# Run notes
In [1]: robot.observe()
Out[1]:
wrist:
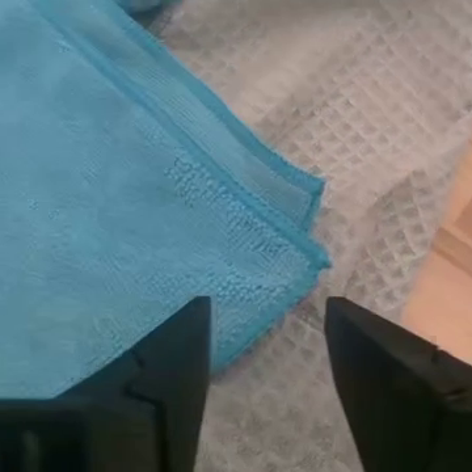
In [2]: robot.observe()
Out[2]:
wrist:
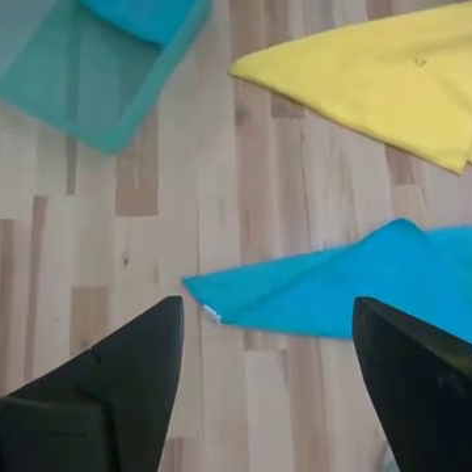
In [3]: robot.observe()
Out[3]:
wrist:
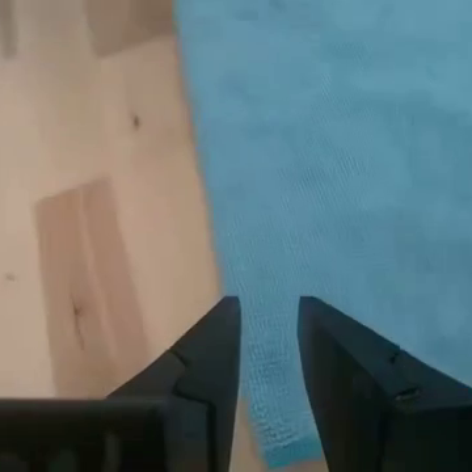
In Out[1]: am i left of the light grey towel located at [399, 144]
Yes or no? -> Yes
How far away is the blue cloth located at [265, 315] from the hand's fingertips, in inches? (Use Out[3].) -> 1.7 inches
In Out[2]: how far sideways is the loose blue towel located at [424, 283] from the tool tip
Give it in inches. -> 7.9 inches right
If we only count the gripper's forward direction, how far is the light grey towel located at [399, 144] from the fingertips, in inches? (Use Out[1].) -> 3.1 inches
